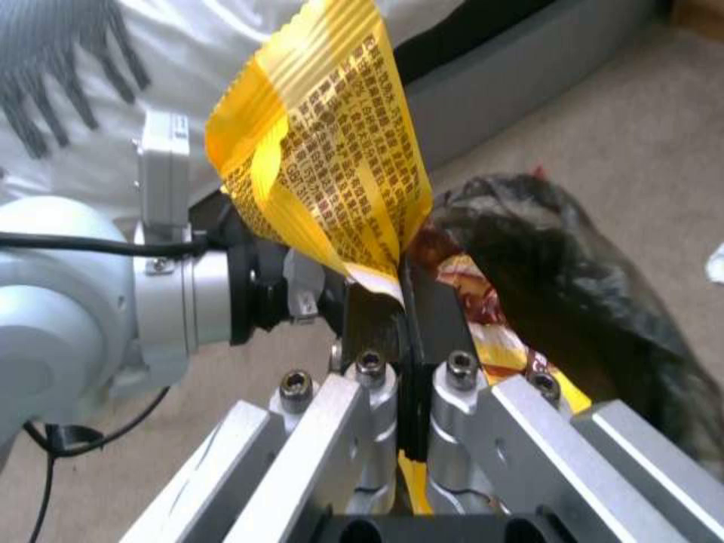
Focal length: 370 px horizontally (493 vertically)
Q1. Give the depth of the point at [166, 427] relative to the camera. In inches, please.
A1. Around 36.1 inches.

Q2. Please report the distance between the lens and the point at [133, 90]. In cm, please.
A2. Around 60.6 centimeters.

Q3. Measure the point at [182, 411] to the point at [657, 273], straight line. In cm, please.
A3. Around 113.2 centimeters.

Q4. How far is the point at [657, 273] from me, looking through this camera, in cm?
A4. Around 78.0 centimeters.

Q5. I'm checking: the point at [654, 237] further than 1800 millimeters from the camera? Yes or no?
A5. No.

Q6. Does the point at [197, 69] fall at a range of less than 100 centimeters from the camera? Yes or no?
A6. Yes.

